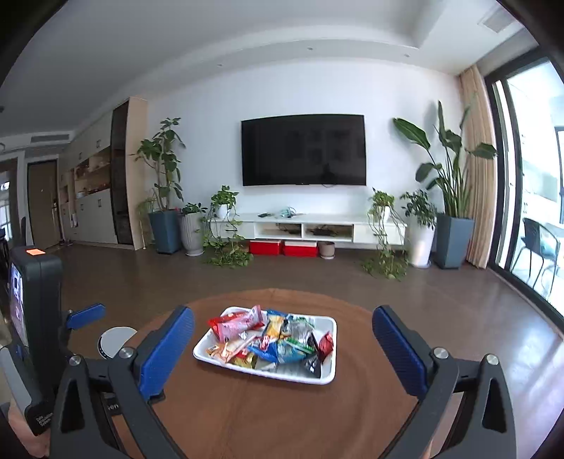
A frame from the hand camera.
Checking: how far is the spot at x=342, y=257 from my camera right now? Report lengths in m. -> 2.319 meters
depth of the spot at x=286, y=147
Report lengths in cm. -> 221.6 centimeters
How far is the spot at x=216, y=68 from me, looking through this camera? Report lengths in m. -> 2.014 meters
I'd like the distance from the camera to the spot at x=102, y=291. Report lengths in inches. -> 59.9 inches
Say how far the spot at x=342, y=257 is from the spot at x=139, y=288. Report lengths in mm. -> 2104 millimeters
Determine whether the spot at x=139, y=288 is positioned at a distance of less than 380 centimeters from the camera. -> yes
